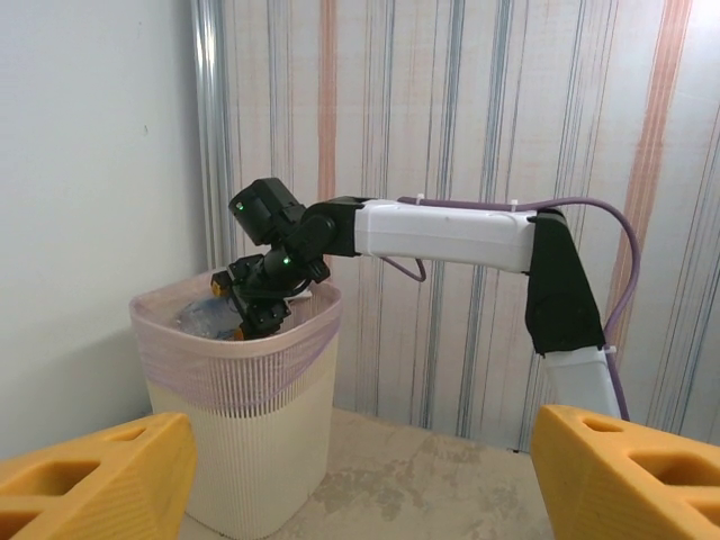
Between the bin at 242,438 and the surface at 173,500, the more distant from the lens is the bin at 242,438.
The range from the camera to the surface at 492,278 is 76.9 cm.
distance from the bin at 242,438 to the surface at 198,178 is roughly 64.1 cm
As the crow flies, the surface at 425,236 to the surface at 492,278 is 37.7 cm.
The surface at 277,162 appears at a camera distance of 86.9 cm.
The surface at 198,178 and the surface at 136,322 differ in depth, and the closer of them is the surface at 136,322.
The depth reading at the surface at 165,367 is 50.8 cm.
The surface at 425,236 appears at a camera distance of 43.6 cm.
